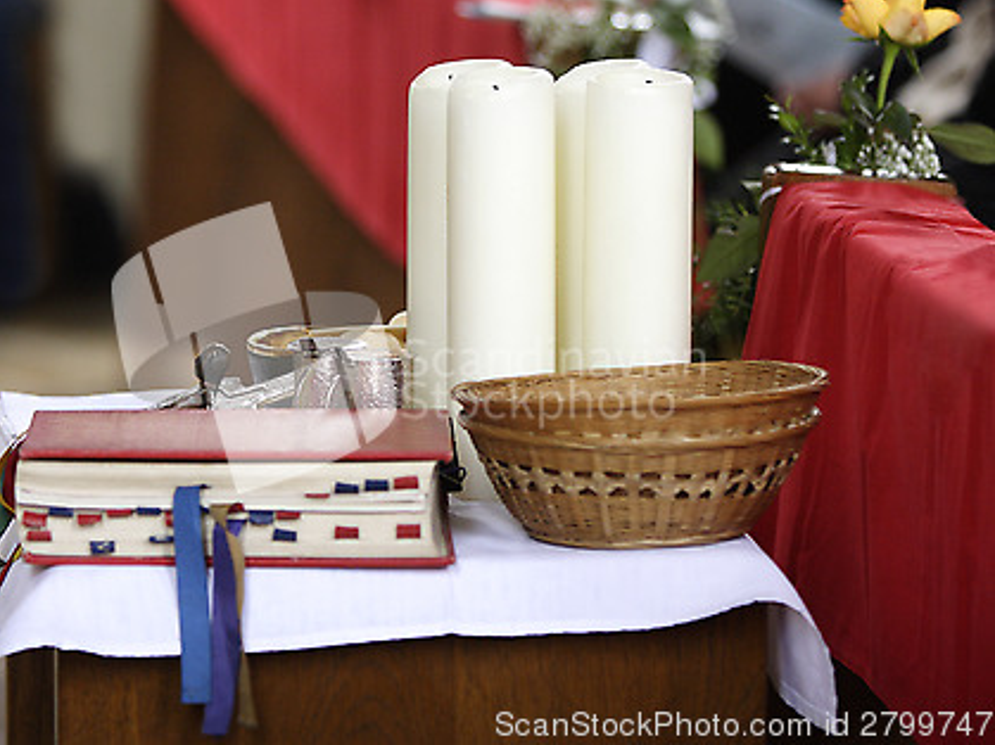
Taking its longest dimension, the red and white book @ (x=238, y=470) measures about 0.24 m.
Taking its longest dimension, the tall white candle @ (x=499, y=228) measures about 0.26 m.
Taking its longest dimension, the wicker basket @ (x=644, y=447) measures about 0.19 m.
